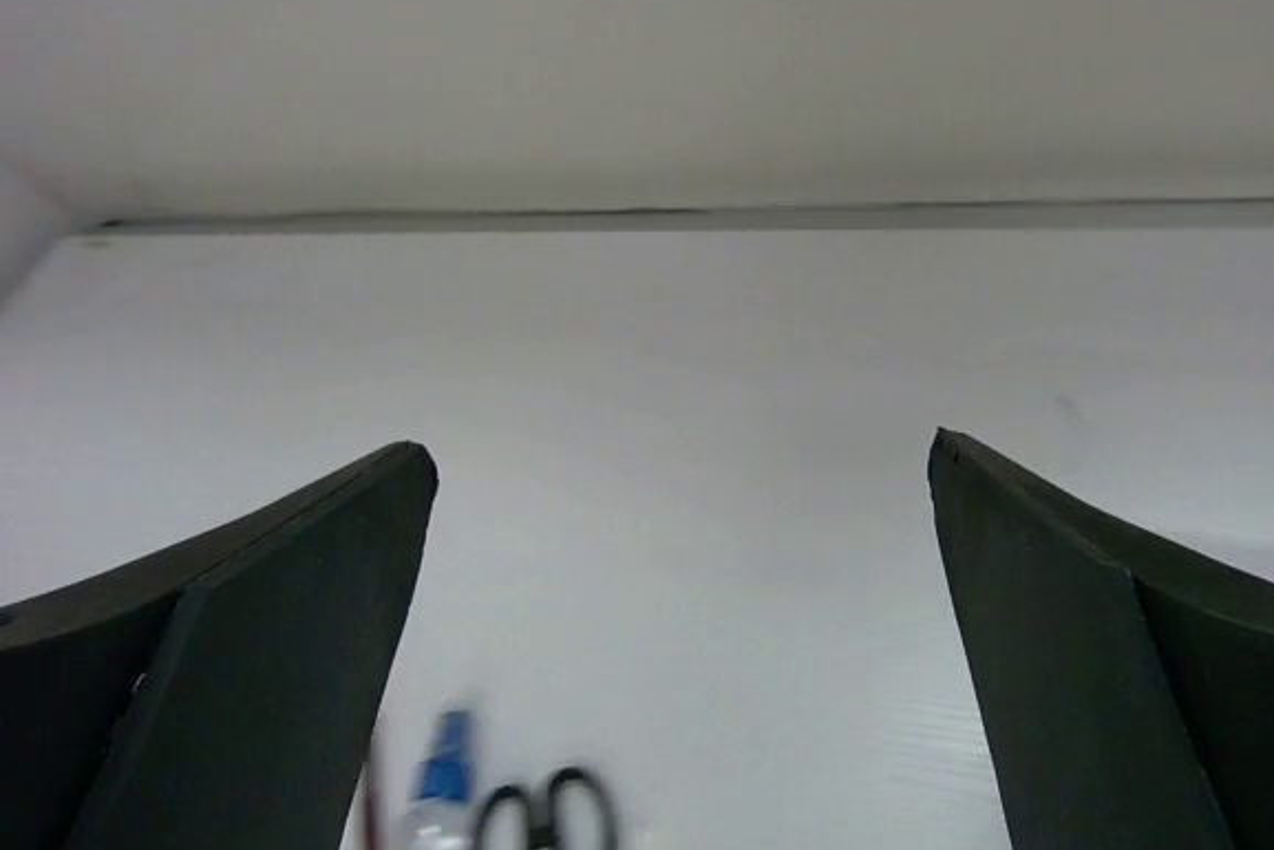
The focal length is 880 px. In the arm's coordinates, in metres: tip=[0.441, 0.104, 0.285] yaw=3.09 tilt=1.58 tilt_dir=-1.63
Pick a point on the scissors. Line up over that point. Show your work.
Scissors: pixel (542, 813)
Where the gripper would land: (867, 811)
Offset right in the picture ≈ -0.139 m
Offset up in the picture ≈ 0.008 m
Picture right, in the arm's axes = (cos(yaw), sin(yaw)) = (cos(3.09), sin(3.09)) = (-0.999, 0.052)
Picture up, in the arm's axes = (-sin(yaw), cos(yaw)) = (-0.052, -0.999)
Move = offset right * picture right + offset up * picture up = -0.139 * (-0.999, 0.052) + 0.008 * (-0.052, -0.999) = (0.138, -0.015) m
Goal = tip + move = (0.441, 0.104) + (0.138, -0.015) = (0.579, 0.089) m
Distance to move = sqrt(0.138^2 + (-0.015)^2) = 0.139 m
Lined up before the move (within 0.02 m)? 0.139 >= 0.02, so no
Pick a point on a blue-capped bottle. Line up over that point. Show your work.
Blue-capped bottle: pixel (433, 835)
Where the gripper would land: (867, 811)
Offset right in the picture ≈ -0.175 m
Offset up in the picture ≈ -0.003 m
Picture right, in the arm's axes = (cos(yaw), sin(yaw)) = (cos(3.09), sin(3.09)) = (-0.999, 0.052)
Picture up, in the arm's axes = (-sin(yaw), cos(yaw)) = (-0.052, -0.999)
Move = offset right * picture right + offset up * picture up = -0.175 * (-0.999, 0.052) + (-0.003) * (-0.052, -0.999) = (0.175, -0.006) m
Goal = tip + move = (0.441, 0.104) + (0.175, -0.006) = (0.616, 0.098) m
Distance to move = sqrt(0.175^2 + (-0.006)^2) = 0.175 m
Lined up before the move (within 0.02 m)? 0.175 >= 0.02, so no
